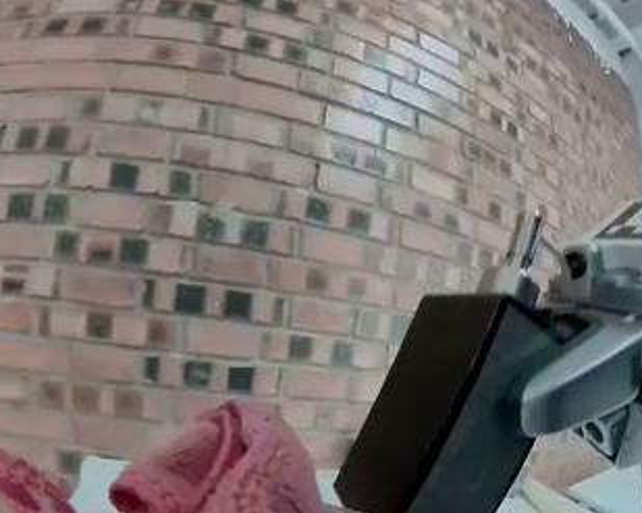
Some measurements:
Based on this photo, what's the distance between the spot at x=17, y=337 and the wall near x=136, y=129?
[A] 20.9 cm [B] 40.0 cm
Answer: B
Give me the range from the camera to the dispenser near x=451, y=410.
[A] 22.5 cm [B] 10.8 cm
Answer: B
distance from camera to the spot at x=202, y=370?
[A] 31.0 cm [B] 46.6 cm [C] 70.0 cm
Answer: B
what depth is the wall near x=136, y=129 at
[A] 89.7 cm [B] 164.7 cm [C] 48.8 cm [D] 302.6 cm
Answer: C
What's the range from the camera to the spot at x=17, y=337?
[A] 37.4 cm [B] 64.5 cm
Answer: A
Distance of the spot at x=493, y=480 from the lens?
[A] 6.5 cm [B] 4.0 cm [C] 10.8 cm [D] 17.8 cm
Answer: C
Estimate the distance from the camera to the spot at x=391, y=252.
[A] 32.4 cm [B] 114.2 cm [C] 60.8 cm
Answer: C
Say how far the spot at x=352, y=150 is from the dispenser near x=451, y=410.
[A] 56.4 cm [B] 14.9 cm [C] 109.8 cm [D] 29.0 cm
Answer: A
